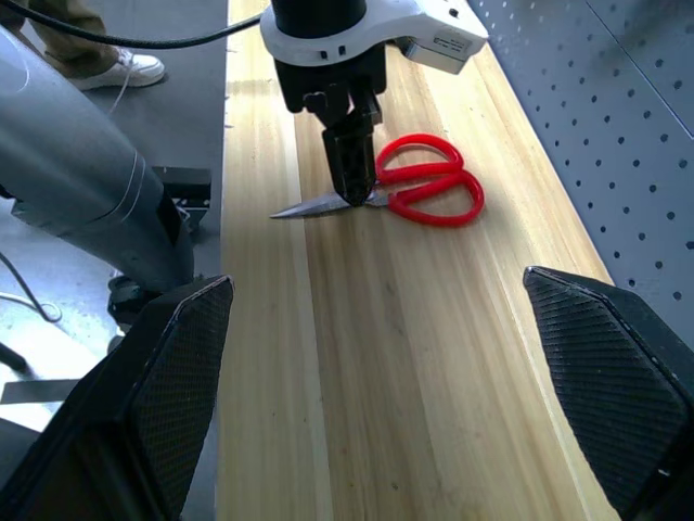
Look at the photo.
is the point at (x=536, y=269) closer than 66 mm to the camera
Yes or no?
No.
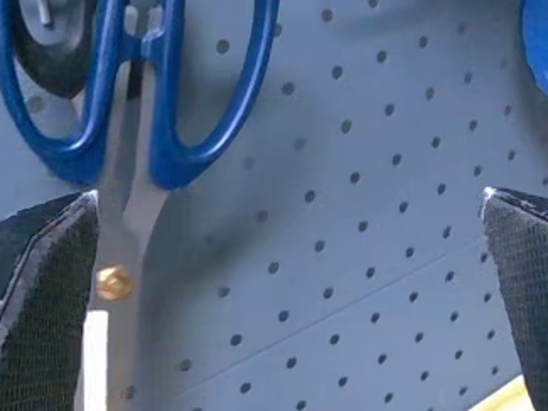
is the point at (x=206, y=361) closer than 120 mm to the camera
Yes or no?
No.
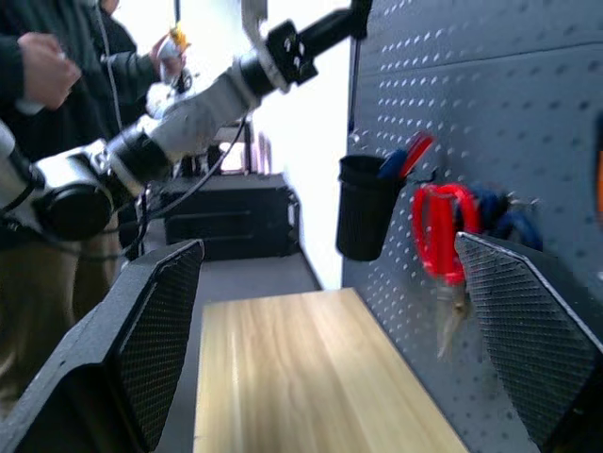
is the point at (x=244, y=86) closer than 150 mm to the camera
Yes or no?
No.
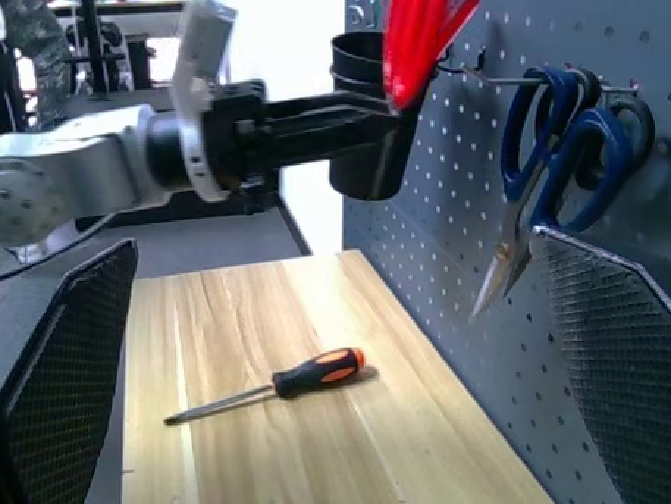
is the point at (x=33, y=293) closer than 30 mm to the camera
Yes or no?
No.
